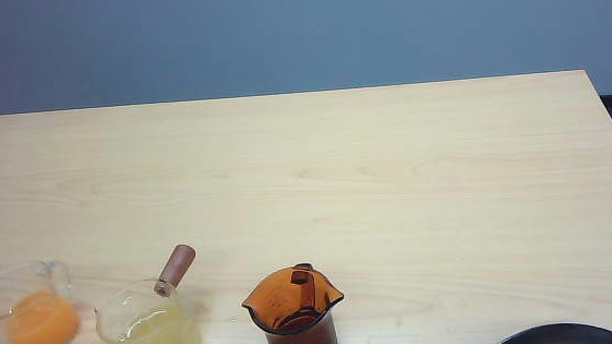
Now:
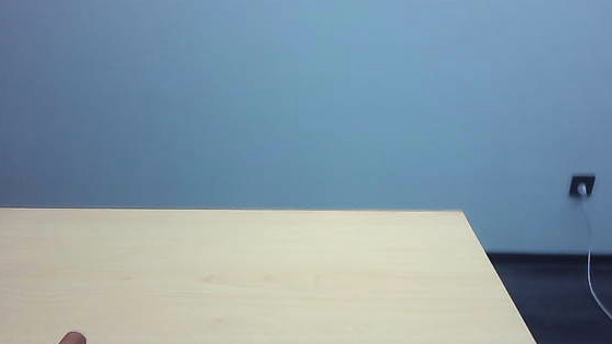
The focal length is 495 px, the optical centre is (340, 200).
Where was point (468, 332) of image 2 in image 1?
[592, 223]
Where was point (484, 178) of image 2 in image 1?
[604, 10]
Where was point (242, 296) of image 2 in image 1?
[338, 192]
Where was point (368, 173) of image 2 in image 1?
[462, 19]
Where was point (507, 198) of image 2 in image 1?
out of view
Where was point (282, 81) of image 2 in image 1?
out of view
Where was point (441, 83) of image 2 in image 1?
out of view
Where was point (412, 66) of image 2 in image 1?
out of view
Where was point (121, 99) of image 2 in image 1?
out of view
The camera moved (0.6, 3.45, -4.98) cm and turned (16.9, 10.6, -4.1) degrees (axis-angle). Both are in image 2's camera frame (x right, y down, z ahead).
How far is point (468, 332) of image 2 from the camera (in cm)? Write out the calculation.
Match in image 1: (592, 223)
Lens distortion: small
Corrected for the turn = (592, 223) rotated by (-16.9, -10.6, 4.1) degrees = (489, 384)
Disparity in y = 384 − 332 = 52 px
Pixels from centre = 384 − 200 = 184 px
Depth = (focal length × move down − pixels from centre × move ahead) ÷ disparity = (495 × 3.45 − 184 × (-4.98)) ÷ 52 = (1707.75 − (-916.32)) ÷ 52 = 2624.07 ÷ 52 = 50.5 cm
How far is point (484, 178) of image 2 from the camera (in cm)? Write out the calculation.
Match in image 1: (604, 10)
Lens distortion: small
Corrected for the turn = (604, 10) rotated by (-16.9, -10.6, 4.1) degrees = (490, 186)
Disparity in y = 186 − 178 = 8 px, too small to triangulate
Estimated depth ≈ 198.5 cm
